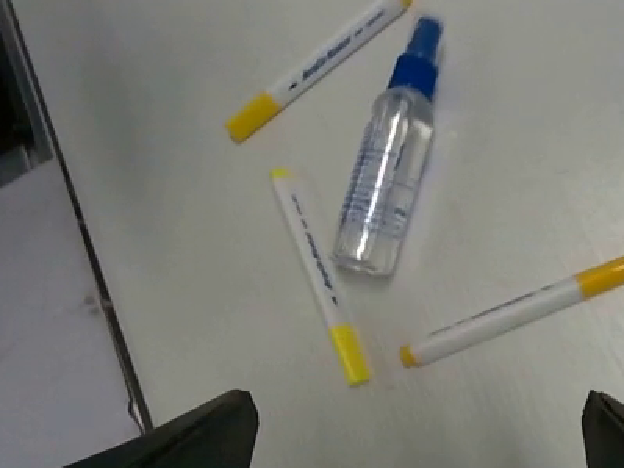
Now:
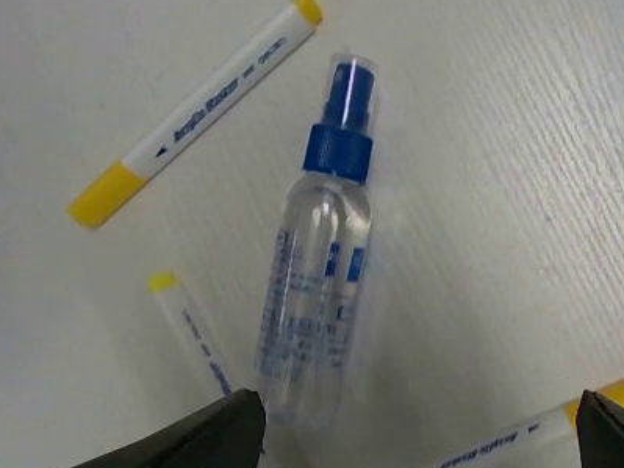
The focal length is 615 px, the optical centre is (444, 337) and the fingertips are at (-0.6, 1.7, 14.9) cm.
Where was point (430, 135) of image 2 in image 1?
[482, 74]
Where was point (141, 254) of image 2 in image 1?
[269, 157]
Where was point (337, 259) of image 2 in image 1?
[403, 156]
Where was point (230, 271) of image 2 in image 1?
[330, 172]
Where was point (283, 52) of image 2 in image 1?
[384, 21]
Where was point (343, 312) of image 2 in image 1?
[405, 197]
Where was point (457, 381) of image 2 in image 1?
[489, 251]
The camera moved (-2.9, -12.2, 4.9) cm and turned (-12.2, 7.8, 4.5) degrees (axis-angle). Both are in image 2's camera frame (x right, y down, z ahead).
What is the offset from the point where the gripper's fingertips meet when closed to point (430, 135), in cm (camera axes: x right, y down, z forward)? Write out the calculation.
In image 1: (482, 74)
Lens distortion: small
Without the rotation = (482, 74) rotated by (12.2, -7.8, -4.5) degrees = (368, -100)
Disparity in y = -100 - 135 = -235 px
Pixels from centre = -100 - 337 = -437 px
Depth = (focal length * move down - pixels from centre * move ahead) / disparity = (615 * (-12.2) - (-437) * 4.9) / (-235) = (-7503 - (-2141.3)) / (-235) = -5361.7 / (-235) = 22.8 cm
Right of the camera = (x - centre x) * depth / focal length = (430 - 444) * 22.8 / 615 = -0.5 cm
Down from the camera = (y - centre y) * depth / focal length = (135 - 337) * 22.8 / 615 = -7.5 cm
From the fingertips = (right, down, depth) - fingertips = (-0.5, -7.5, 22.8) - (-0.6, 1.7, 14.9) = (0.1, -9.2, 7.9) cm
Would the fingertips close on that exact spot? no
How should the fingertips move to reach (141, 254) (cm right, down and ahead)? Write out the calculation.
In image 1: (269, 157)
Lens distortion: small
Without the rotation = (269, 157) rotated by (12.2, -7.8, -4.5) degrees = (131, 9)
Disparity in y = 9 - 254 = -245 px
Pixels from centre = 9 - 337 = -328 px
Depth = (focal length * move down - pixels from centre * move ahead) / disparity = (615 * (-12.2) - (-328) * 4.9) / (-245) = (-7503 - (-1607.2)) / (-245) = -5895.8 / (-245) = 24.1 cm
Right of the camera = (x - centre x) * depth / focal length = (141 - 444) * 24.1 / 615 = -11.9 cm
Down from the camera = (y - centre y) * depth / focal length = (254 - 337) * 24.1 / 615 = -3.3 cm
From the fingertips = (right, down, depth) - fingertips = (-11.9, -3.3, 24.1) - (-0.6, 1.7, 14.9) = (-11.3, -5.0, 9.2) cm
Would the fingertips close on that exact spot? no
